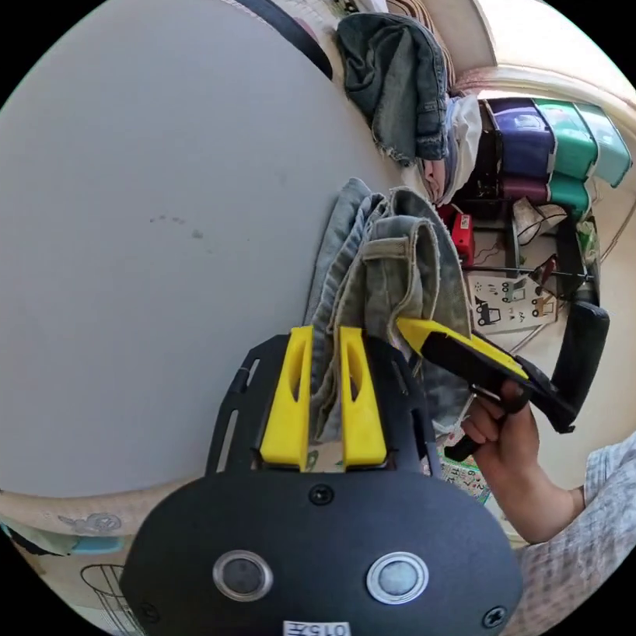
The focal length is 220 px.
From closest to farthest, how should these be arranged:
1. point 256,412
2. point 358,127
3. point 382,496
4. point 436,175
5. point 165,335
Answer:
point 382,496 → point 256,412 → point 165,335 → point 358,127 → point 436,175

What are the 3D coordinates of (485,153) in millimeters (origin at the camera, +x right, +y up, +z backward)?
(998, 1011, -842)

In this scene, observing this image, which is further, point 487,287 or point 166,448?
point 487,287

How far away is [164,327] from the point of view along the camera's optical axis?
134 millimetres

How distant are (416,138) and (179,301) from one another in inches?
20.80

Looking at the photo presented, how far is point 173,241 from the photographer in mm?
129

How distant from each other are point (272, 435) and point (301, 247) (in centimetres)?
18.9

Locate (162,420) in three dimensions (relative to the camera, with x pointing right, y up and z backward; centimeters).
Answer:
(-12.3, -7.9, -13.5)

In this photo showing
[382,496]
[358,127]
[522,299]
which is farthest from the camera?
[522,299]

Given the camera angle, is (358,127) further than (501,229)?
No

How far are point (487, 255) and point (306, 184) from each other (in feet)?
6.317

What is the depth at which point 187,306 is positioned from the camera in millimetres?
145

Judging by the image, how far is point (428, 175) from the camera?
0.604 m

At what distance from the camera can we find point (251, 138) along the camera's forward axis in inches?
6.01

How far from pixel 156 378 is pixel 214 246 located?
0.353ft

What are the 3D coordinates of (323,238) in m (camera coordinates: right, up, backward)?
(0.006, 0.091, -0.241)

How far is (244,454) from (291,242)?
190 mm

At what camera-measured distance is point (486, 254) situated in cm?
145.2

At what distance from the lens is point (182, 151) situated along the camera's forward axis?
0.115 meters

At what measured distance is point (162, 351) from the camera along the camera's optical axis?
13.4 cm

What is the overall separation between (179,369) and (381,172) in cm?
43.2

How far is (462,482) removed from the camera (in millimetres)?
1241

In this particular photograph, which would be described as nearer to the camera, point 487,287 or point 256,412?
point 256,412
